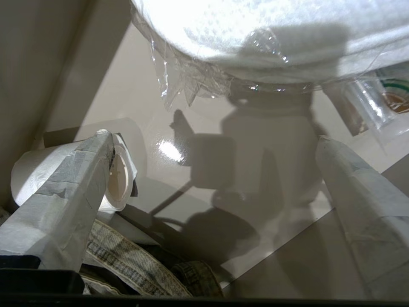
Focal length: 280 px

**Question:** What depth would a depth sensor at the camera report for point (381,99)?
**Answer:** ~188 millimeters

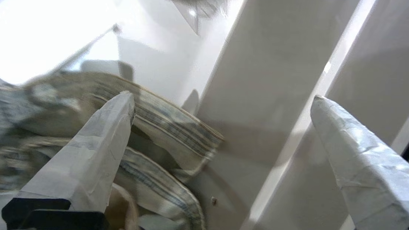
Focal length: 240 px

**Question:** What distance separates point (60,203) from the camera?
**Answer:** ~75 millimeters

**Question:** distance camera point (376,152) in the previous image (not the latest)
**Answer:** ~223 millimeters

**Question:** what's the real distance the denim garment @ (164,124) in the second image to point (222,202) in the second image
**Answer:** ~93 millimeters

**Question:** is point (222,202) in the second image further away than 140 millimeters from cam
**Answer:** yes

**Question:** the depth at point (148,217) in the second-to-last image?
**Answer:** ~303 millimeters

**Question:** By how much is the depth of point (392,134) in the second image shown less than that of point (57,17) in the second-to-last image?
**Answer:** 80 millimeters

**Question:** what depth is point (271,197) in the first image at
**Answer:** ~259 millimeters

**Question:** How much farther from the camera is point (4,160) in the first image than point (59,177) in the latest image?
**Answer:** 225 millimeters

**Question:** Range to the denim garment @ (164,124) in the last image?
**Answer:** ~223 millimeters

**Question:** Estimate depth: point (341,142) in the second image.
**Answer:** ~108 millimeters

